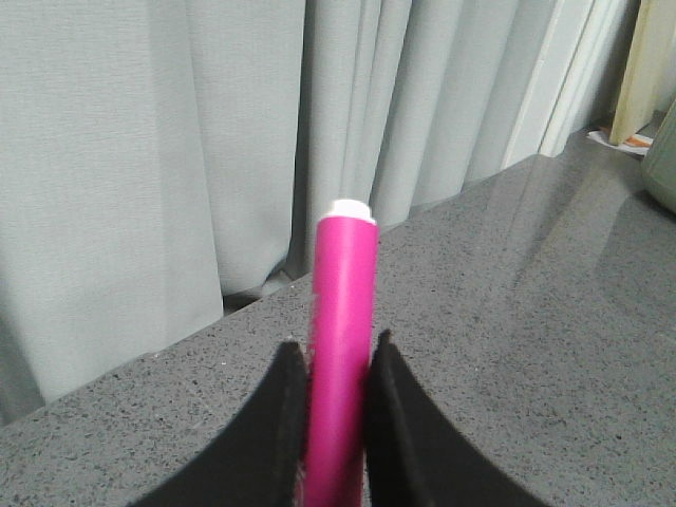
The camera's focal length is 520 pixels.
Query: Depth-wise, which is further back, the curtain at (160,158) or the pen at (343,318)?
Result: My answer is the curtain.
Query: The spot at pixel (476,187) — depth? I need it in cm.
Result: It's roughly 65.3 centimetres from the lens.
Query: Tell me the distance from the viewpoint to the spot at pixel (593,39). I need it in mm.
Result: Somewhere near 723 millimetres.
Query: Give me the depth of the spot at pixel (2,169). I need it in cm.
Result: It's roughly 23.4 centimetres from the lens.
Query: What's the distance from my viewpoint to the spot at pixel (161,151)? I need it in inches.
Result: Its depth is about 10.8 inches.
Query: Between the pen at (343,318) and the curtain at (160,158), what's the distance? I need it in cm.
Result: Best guess: 19.5 centimetres.
